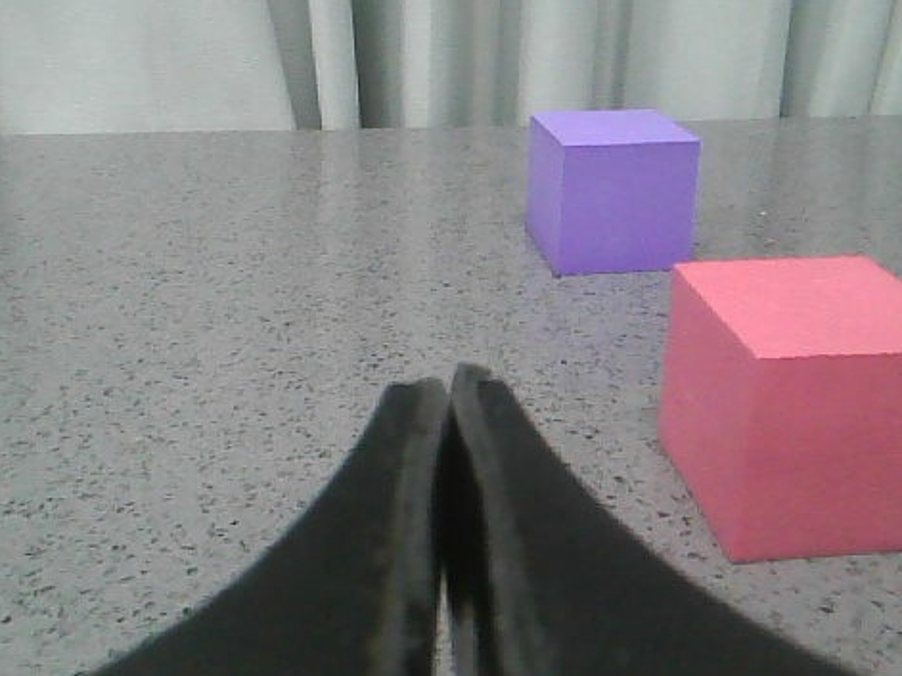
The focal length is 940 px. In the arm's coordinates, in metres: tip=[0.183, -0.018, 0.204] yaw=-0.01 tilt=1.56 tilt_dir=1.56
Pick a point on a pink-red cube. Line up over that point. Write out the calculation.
Pink-red cube: at (822, 406)
Going straight down, the gripper lands at: (440, 498)
Gap right in the picture ≈ 0.095 m
Gap up in the picture ≈ 0.104 m
Picture right, in the arm's axes = (cos(yaw), sin(yaw)) = (cos(-0.01), sin(-0.01)) = (1.000, -0.010)
Picture up, in the arm's axes = (-sin(yaw), cos(yaw)) = (0.010, 1.000)
Move = gap right × picture right + gap up × picture up = 0.095 × (1.000, -0.010) + 0.104 × (0.010, 1.000) = (0.096, 0.103) m
Target = tip + move = (0.183, -0.018) + (0.096, 0.103) = (0.279, 0.085) m
Length of the move = √(0.096² + 0.103²) = 0.141 m
Lined up to begin with (within 0.02 m)? 0.141 ≥ 0.02, so no
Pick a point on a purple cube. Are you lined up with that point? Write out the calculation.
Purple cube: at (609, 173)
Going straight down, the gripper lands at: (440, 498)
Gap right in the picture ≈ 0.075 m
Gap up in the picture ≈ 0.287 m
Picture right, in the arm's axes = (cos(yaw), sin(yaw)) = (cos(-0.01), sin(-0.01)) = (1.000, -0.010)
Picture up, in the arm's axes = (-sin(yaw), cos(yaw)) = (0.010, 1.000)
Move = gap right × picture right + gap up × picture up = 0.075 × (1.000, -0.010) + 0.287 × (0.010, 1.000) = (0.078, 0.286) m
Target = tip + move = (0.183, -0.018) + (0.078, 0.286) = (0.261, 0.268) m
Length of the move = √(0.078² + 0.286²) = 0.296 m
Lined up (within 0.02 m)? 0.296 ≥ 0.02, so no
